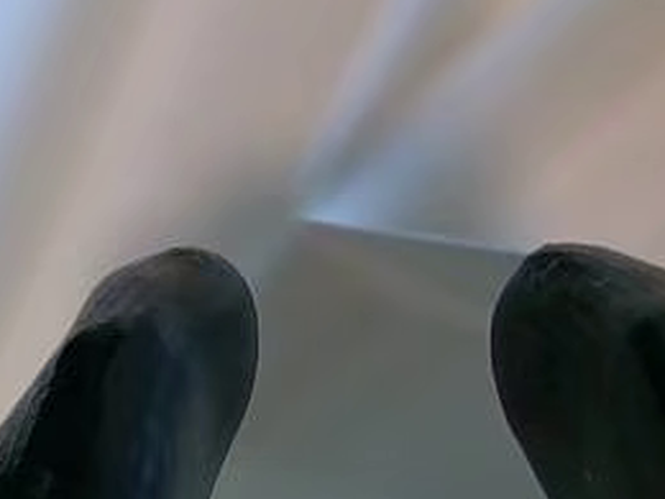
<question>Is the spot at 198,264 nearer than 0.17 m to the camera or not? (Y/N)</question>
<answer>Y</answer>
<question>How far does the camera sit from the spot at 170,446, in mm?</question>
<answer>It's roughly 70 mm from the lens.</answer>
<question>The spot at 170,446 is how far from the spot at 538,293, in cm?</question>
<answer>My estimate is 4 cm.</answer>
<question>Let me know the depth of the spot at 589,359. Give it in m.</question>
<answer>The spot at 589,359 sits about 0.08 m away.</answer>
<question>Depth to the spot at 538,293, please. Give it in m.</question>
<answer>0.09 m, roughly.</answer>
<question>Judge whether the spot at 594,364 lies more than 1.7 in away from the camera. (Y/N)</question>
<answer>Y</answer>
